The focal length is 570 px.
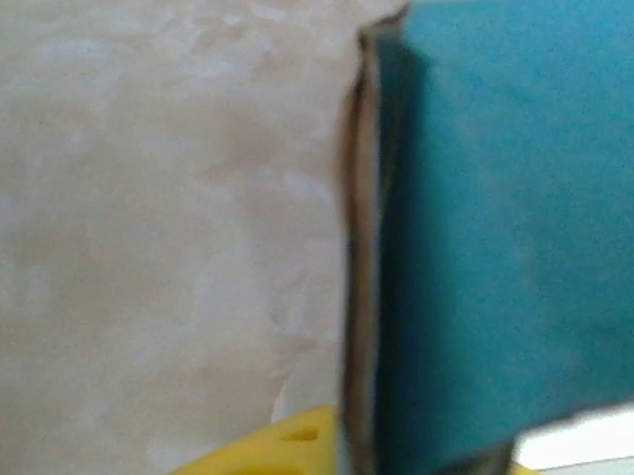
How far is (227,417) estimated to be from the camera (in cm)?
14.2

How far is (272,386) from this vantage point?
5.82 inches

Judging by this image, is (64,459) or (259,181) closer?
(64,459)

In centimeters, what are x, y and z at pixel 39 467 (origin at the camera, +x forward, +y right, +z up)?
(13.0, -6.2, -5.1)

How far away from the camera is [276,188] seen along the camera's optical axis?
0.179 metres

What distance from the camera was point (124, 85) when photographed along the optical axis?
7.44 inches

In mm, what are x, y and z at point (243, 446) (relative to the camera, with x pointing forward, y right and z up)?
(78, -10, -28)

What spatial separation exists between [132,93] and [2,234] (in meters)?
0.061

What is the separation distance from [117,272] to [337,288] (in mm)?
60

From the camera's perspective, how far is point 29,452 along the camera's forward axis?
131 mm

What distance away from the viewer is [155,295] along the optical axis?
15.5 cm

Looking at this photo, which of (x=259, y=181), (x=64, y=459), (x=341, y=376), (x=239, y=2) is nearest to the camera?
(x=64, y=459)

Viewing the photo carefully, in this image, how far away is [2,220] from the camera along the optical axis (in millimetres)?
158

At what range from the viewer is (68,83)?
0.186 m

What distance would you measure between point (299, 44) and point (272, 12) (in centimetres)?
1.9

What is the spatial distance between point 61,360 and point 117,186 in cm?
5.3

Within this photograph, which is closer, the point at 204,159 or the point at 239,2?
the point at 204,159

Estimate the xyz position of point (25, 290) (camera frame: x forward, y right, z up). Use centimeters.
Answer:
(14.9, -7.5, -1.4)

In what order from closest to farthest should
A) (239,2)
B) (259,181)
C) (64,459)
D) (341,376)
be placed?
(64,459)
(341,376)
(259,181)
(239,2)

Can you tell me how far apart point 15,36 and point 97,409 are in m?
0.129

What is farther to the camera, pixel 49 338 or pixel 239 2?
pixel 239 2

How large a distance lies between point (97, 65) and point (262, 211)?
7.7cm

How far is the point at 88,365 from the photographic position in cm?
14.3
